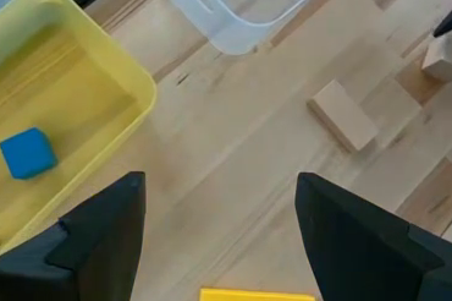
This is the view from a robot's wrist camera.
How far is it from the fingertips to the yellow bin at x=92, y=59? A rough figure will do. 0.26 meters
